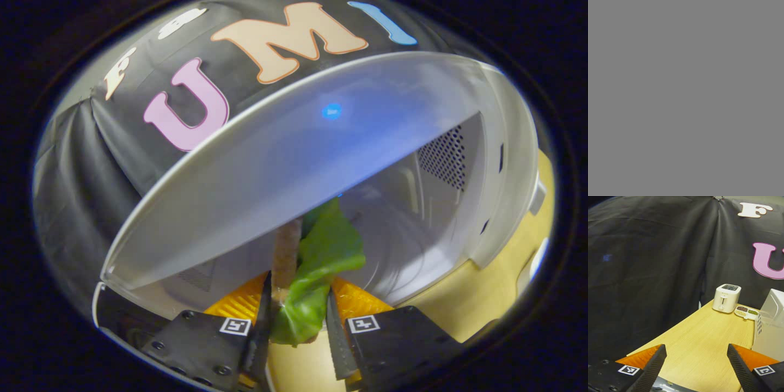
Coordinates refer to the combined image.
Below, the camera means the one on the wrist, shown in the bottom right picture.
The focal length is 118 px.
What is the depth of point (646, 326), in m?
0.60
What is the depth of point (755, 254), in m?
0.65
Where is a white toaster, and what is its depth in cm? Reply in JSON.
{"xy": [726, 297], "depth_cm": 59.7}
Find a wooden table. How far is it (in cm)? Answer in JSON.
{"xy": [698, 345], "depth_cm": 38.5}
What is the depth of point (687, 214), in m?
0.48
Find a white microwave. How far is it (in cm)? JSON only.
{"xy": [776, 339], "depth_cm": 24.1}
